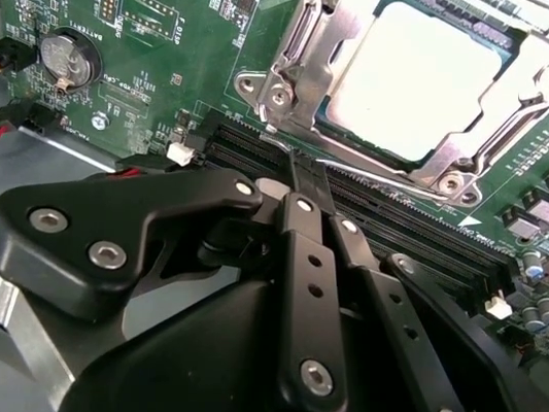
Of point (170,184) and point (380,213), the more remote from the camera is point (380,213).
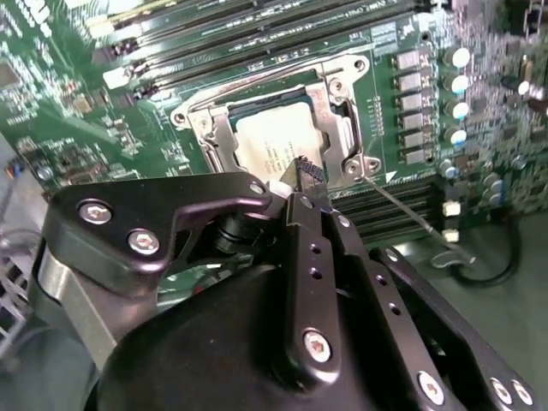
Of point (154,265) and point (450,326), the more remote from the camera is point (450,326).
